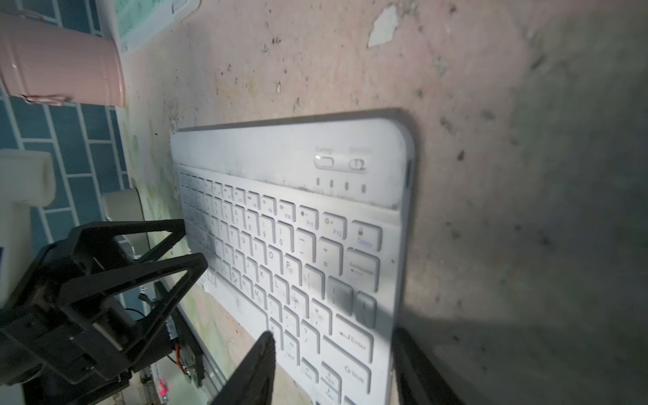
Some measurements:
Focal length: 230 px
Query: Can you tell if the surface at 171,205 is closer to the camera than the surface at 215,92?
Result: Nope
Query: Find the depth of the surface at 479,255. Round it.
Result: 0.07 m
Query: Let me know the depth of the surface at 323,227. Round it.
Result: 0.11 m
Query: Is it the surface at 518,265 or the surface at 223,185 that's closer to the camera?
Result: The surface at 518,265
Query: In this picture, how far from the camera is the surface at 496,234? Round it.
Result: 0.07 m
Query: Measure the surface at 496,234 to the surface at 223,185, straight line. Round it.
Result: 0.17 m
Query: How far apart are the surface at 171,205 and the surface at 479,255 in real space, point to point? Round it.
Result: 0.33 m
